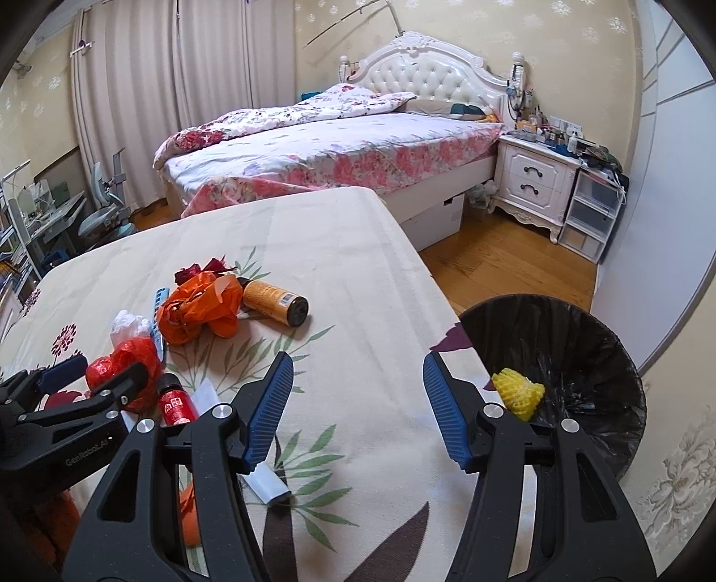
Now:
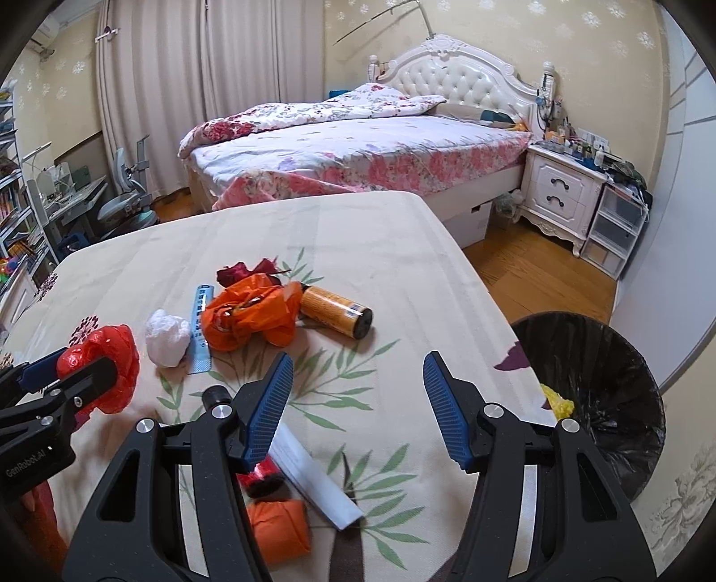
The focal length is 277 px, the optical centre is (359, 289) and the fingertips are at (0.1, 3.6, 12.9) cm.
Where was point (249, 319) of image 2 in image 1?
[191, 310]
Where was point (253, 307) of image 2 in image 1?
[195, 300]
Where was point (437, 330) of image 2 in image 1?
[372, 314]
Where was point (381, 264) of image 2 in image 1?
[324, 256]
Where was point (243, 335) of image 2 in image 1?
[192, 328]
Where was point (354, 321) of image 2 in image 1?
[286, 309]
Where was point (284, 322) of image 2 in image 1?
[225, 313]
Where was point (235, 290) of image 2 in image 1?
[185, 288]
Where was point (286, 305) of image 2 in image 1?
[221, 296]
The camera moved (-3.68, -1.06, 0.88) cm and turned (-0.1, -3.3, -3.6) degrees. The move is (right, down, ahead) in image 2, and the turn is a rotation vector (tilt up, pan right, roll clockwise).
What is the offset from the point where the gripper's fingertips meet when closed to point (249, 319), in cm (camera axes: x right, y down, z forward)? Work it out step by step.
In image 1: (191, 310)
Lens distortion: too large to triangulate
Depth: about 15.5 cm
Right of the camera: about -6.5 cm
Down from the camera: about 1.8 cm
Offset = (right, down, depth) - fingertips = (-6.5, 1.8, 15.5) - (0.1, 3.6, 12.9) = (-6.6, -1.8, 2.6) cm
Between the fingers? no
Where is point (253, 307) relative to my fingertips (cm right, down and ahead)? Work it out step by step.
In image 1: (195, 300)
Lens distortion: too large to triangulate
Depth: about 15.9 cm
Right of the camera: about -6.4 cm
Down from the camera: about 1.1 cm
Offset = (right, down, depth) - fingertips = (-6.4, 1.1, 15.9) - (0.1, 3.6, 12.9) = (-6.5, -2.5, 3.0) cm
Between the fingers? no
